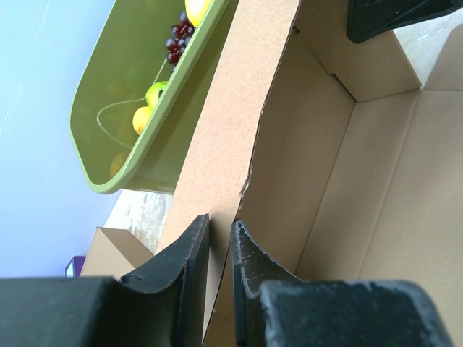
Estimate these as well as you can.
| the box near (320, 146) lateral offset from the gripper axis | 98 mm right. |
| fingertip approach distance the box near (320, 146) | 139 mm. |
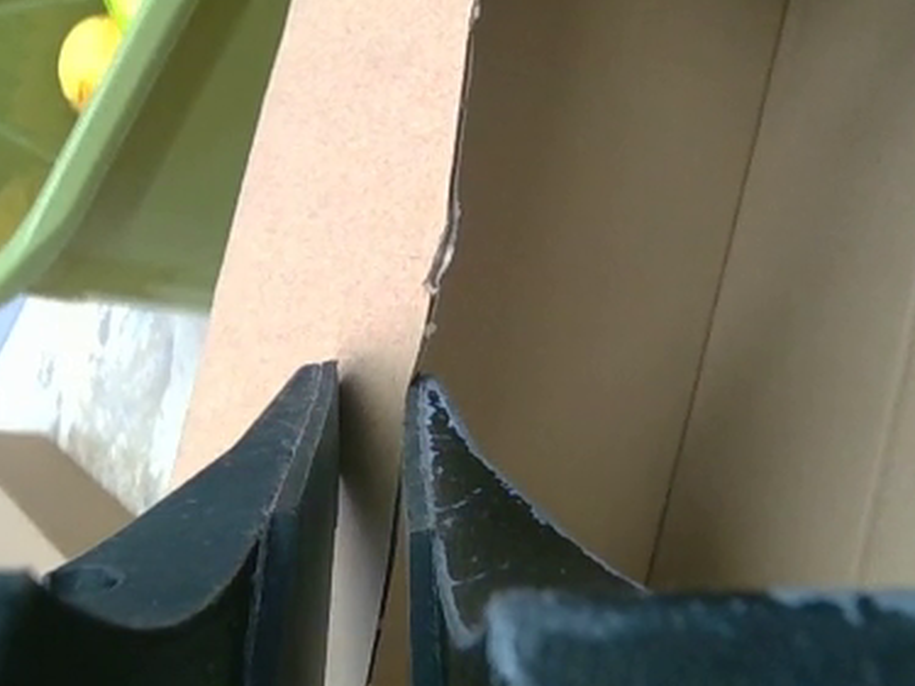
| the box near (6, 504) lateral offset from the gripper axis | 195 mm left. |
| fingertip approach distance the box near (6, 504) | 129 mm. |
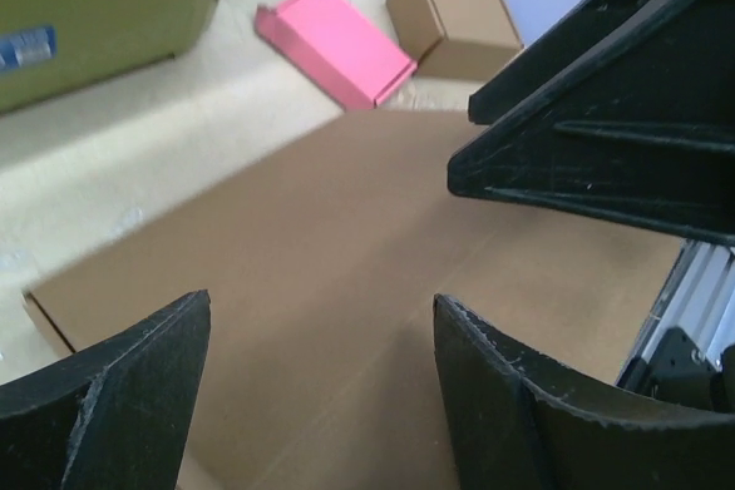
| the box near (448, 13) lateral offset from the gripper axis | 112 mm right. |
| fingertip approach distance the box near (448, 13) | 397 mm. |
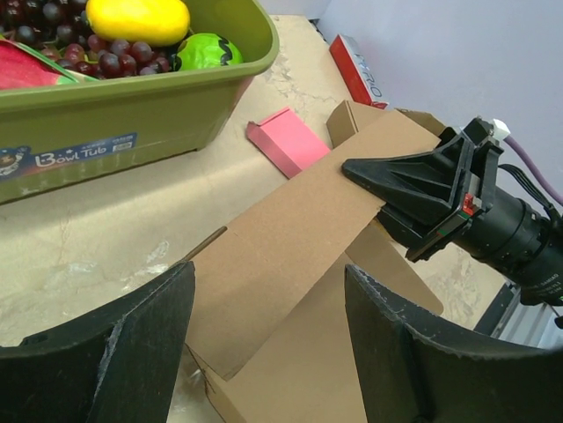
| the box near (67, 134) lateral offset from the gripper axis | 166 mm left. |
| fingertip approach distance the cardboard rectangle near (274, 251) | 34 mm. |
